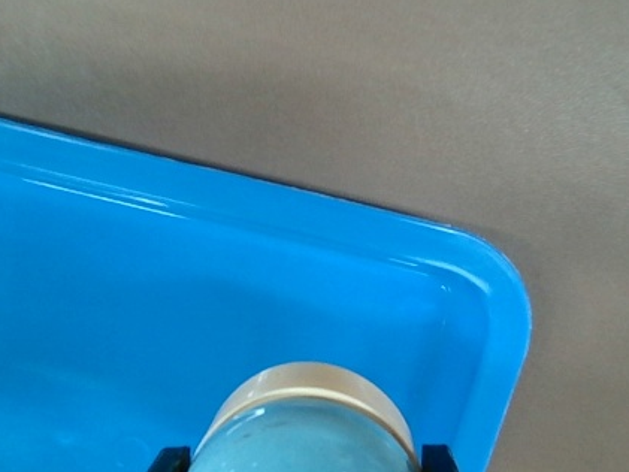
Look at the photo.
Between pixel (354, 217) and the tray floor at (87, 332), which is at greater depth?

The tray floor at (87, 332)

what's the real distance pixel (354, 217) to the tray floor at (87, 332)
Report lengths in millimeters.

124mm

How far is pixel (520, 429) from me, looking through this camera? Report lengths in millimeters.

235mm

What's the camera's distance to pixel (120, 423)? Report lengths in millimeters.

246mm

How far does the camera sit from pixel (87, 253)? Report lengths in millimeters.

230mm

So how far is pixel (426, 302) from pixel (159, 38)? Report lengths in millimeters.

139mm

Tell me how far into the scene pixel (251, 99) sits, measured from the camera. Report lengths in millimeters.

215mm

